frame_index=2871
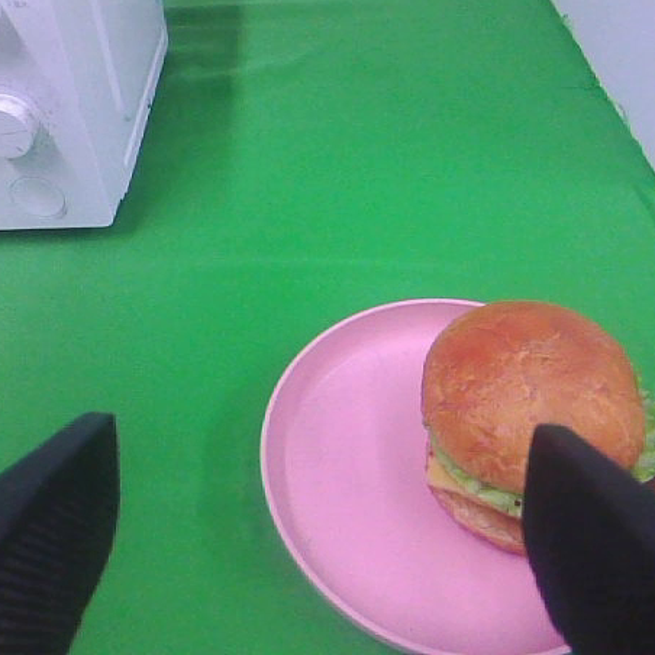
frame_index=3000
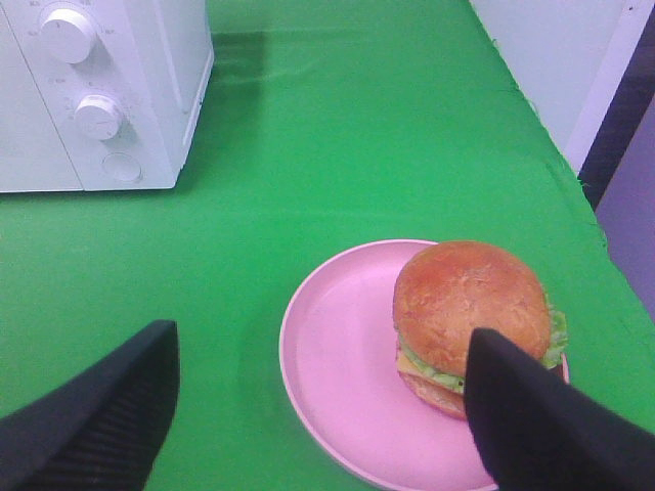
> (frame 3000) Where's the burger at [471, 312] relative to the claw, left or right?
Easy: right.
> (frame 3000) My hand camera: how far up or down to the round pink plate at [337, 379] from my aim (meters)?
That's 0.169 meters down, gripper frame.
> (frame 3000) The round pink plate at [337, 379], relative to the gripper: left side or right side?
Right.
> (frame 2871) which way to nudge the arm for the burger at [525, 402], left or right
Confirmed: right.
